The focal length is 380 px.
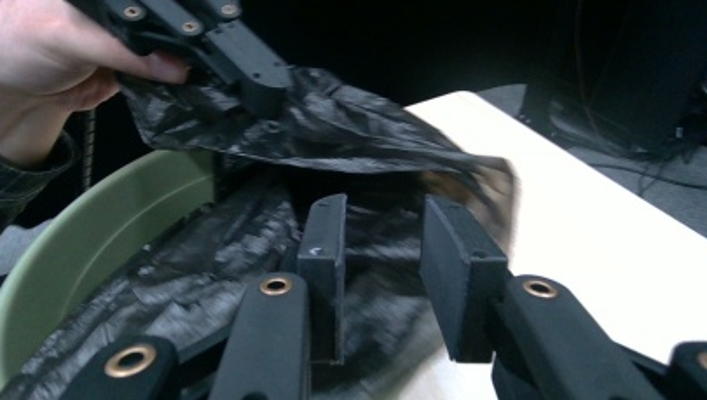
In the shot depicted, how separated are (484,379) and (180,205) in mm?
279

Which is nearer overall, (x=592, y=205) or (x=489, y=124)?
(x=592, y=205)

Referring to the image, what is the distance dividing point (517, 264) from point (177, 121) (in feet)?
1.157

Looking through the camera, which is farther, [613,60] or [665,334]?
[613,60]

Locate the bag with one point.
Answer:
(327, 130)

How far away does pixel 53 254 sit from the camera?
0.656ft

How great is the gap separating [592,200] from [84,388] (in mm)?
523

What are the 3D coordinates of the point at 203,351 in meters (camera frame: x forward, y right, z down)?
(0.063, -0.025, 0.025)

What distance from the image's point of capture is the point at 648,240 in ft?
1.344

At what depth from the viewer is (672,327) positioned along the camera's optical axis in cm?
33.8

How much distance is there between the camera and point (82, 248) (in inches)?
8.55

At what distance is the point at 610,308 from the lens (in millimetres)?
355

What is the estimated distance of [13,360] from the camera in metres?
0.160

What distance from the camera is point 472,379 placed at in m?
0.319

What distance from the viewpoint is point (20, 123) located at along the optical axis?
22.2 cm

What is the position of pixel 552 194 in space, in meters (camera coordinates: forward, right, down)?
(0.471, 0.245, -0.007)
